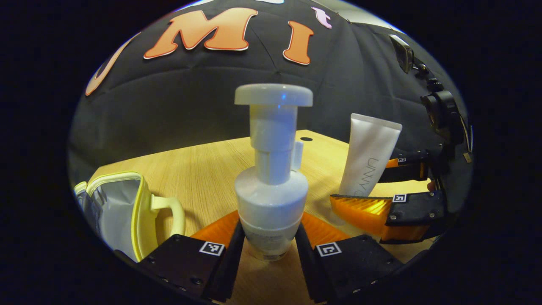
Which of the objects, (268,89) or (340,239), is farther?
(340,239)

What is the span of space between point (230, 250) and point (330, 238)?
7.1 centimetres

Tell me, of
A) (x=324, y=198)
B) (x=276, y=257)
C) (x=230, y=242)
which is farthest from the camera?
(x=324, y=198)

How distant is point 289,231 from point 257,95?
0.101m

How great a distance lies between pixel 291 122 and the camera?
64mm

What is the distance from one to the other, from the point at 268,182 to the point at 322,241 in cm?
6.5

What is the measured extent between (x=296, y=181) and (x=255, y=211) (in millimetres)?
33

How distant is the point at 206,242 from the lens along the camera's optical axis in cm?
6.2

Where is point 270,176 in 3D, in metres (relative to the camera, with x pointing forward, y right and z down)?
(0.075, 0.000, 0.014)

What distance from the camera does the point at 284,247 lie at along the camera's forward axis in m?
0.098

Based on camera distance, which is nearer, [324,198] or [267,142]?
[267,142]

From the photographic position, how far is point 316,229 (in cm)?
9.3

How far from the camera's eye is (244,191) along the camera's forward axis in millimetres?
77

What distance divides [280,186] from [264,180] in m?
0.011

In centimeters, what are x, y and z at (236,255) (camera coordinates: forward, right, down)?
(6.2, -2.2, 7.4)

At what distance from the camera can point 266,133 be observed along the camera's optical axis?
6.4 centimetres

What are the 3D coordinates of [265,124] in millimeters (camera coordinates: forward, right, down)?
(62, -2, -16)

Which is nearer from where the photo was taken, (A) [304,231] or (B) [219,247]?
(B) [219,247]

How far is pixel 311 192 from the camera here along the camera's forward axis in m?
0.275

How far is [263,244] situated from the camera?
3.51 inches

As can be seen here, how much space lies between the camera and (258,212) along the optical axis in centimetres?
7.2

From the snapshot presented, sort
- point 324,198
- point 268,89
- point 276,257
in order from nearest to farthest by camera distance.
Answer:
point 268,89 < point 276,257 < point 324,198
